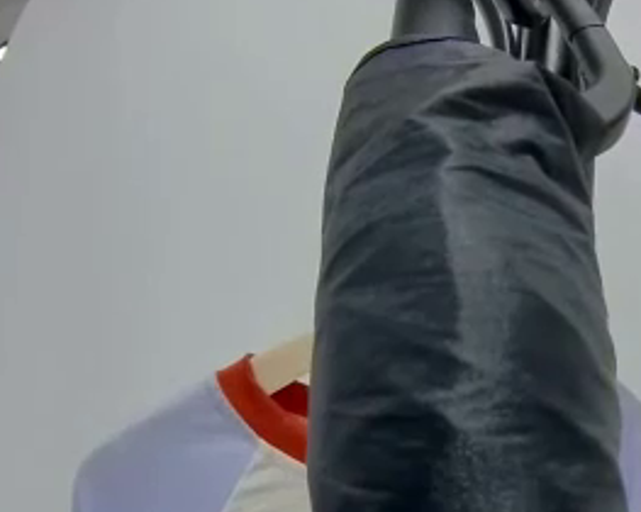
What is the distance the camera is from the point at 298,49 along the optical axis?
590mm

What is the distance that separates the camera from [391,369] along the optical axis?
0.196 feet

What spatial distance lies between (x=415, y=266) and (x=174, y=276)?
1.749ft

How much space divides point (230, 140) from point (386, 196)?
1.820ft

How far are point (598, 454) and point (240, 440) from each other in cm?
18.3

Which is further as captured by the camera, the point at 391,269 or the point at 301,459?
the point at 301,459

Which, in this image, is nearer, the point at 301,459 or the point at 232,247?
the point at 301,459

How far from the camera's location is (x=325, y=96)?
556mm

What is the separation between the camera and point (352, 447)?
0.194ft

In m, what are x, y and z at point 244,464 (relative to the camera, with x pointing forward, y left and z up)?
(0.189, 0.048, -0.107)

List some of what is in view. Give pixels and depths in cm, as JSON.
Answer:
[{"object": "umbrella", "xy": [469, 457], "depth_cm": 4.8}]

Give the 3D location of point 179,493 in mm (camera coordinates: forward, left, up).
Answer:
(182, 85, -118)

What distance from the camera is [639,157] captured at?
412mm

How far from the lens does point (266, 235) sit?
1.741ft

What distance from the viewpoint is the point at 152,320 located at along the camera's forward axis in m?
0.55

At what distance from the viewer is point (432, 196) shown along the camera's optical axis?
6.8 cm

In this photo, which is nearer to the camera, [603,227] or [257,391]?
[257,391]

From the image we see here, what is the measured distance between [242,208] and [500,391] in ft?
1.72
